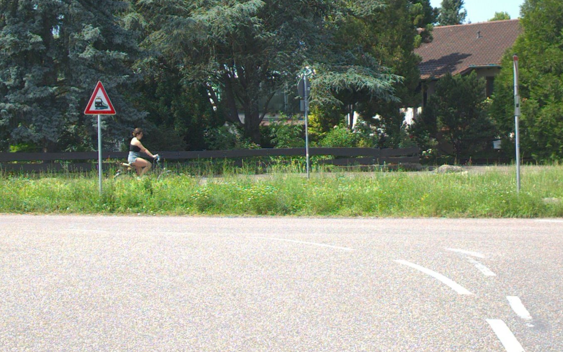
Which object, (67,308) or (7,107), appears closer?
(67,308)

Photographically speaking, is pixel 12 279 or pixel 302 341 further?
pixel 12 279

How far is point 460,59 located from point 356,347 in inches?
2374

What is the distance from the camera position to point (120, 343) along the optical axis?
32.0ft

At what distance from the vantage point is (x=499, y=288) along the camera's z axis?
42.1 ft

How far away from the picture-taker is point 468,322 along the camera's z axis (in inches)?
422

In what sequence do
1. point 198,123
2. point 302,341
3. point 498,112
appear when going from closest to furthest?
point 302,341, point 198,123, point 498,112

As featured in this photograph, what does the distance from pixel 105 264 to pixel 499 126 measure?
50231mm

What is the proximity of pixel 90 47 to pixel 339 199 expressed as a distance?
21.3m

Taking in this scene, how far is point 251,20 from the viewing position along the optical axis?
55.9 meters

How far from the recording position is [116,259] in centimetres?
1537

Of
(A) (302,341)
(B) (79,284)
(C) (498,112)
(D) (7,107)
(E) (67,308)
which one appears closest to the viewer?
(A) (302,341)

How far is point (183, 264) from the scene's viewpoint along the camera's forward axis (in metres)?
14.9

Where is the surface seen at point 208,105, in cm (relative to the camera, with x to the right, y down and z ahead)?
(-283, -269, 5510)

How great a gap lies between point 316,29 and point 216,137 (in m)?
5.78

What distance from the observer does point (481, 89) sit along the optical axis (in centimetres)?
6291

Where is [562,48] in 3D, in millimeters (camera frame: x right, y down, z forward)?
(11545, -5215, 58829)

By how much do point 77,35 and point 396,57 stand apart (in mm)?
14356

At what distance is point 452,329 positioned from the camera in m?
10.4

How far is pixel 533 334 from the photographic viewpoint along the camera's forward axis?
33.4ft

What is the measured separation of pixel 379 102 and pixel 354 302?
4833cm

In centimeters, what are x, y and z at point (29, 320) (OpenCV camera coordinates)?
(-191, 108, 1083)
